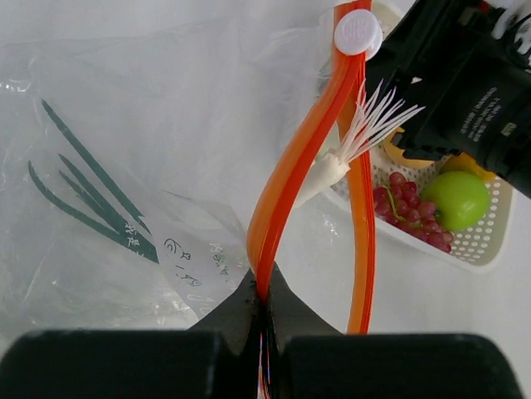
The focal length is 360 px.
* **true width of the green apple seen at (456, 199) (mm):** 75
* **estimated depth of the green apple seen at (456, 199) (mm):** 466
